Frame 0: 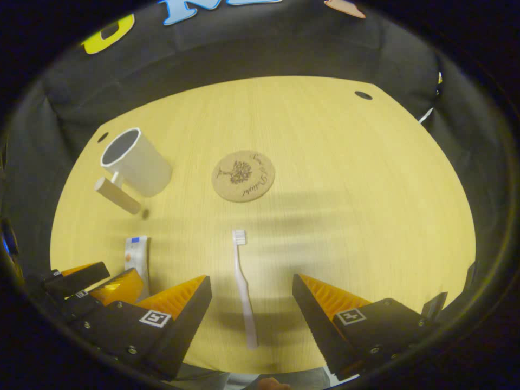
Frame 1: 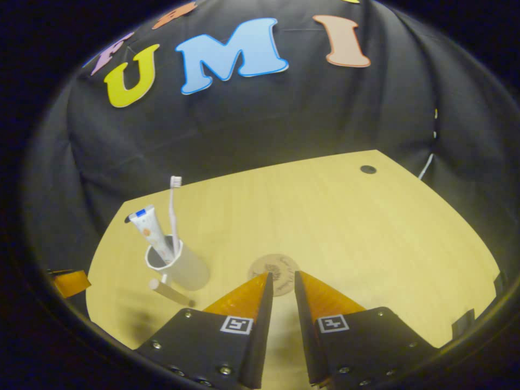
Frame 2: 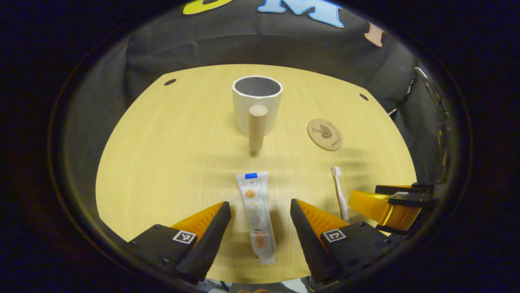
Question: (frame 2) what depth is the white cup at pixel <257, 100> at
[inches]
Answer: approx. 6.9 inches

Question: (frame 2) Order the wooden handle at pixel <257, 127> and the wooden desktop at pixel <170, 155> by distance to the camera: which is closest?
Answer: the wooden handle

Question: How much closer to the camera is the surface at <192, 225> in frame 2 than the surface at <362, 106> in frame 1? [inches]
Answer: 16.4 inches

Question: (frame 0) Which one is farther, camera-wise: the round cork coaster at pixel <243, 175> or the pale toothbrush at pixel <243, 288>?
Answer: the round cork coaster

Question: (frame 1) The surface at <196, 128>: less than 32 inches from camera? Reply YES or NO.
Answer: YES

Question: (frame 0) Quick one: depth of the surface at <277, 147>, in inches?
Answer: approx. 12.1 inches

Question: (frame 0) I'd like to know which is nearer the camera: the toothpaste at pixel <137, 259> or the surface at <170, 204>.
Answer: the toothpaste at pixel <137, 259>

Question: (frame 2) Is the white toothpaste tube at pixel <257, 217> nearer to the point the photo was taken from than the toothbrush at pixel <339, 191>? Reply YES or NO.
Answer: YES

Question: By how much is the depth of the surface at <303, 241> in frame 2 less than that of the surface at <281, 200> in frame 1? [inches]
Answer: 15.6 inches

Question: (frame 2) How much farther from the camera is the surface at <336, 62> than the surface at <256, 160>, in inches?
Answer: approx. 8.8 inches

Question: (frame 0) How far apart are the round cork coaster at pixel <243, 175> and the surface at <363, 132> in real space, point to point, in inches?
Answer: approx. 11.2 inches

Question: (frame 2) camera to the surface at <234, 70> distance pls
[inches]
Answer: approx. 18.4 inches

